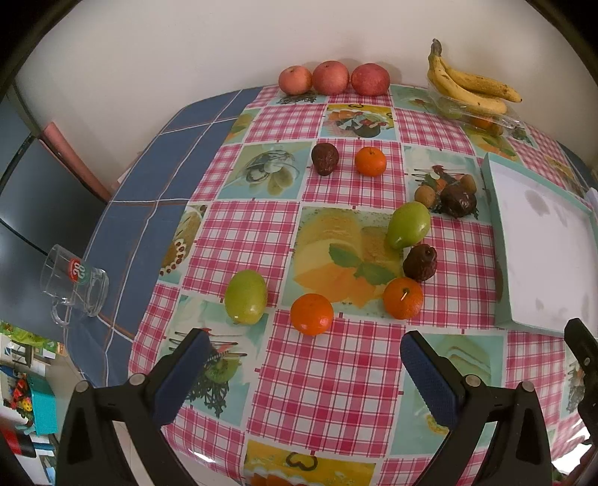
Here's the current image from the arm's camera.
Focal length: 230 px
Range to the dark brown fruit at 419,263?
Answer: About 0.165 m.
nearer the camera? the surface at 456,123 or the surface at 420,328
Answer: The surface at 420,328.
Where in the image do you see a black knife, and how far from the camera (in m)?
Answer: Not in this picture.
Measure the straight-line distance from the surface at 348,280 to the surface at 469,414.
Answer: About 0.172 m.
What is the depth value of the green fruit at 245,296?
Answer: About 0.189 m.
